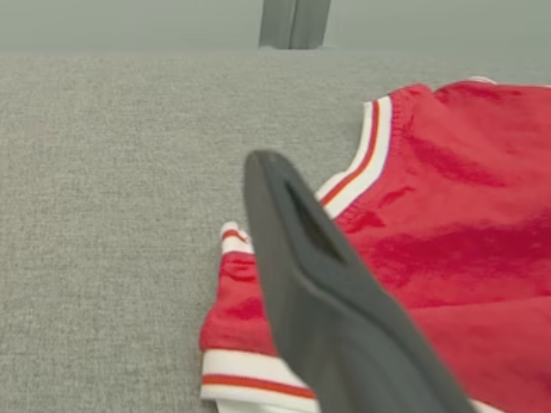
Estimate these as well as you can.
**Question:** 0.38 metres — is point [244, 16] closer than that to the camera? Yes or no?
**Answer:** no

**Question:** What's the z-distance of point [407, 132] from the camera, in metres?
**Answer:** 0.393 metres or so.

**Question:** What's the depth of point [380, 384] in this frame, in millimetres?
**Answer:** It's roughly 76 millimetres from the lens.

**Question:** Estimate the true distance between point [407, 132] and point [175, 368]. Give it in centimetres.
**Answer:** About 19.7 centimetres.

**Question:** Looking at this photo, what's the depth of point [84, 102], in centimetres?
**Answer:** It's about 40.3 centimetres away.

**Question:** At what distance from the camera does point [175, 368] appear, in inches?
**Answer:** Looks like 10.2 inches.

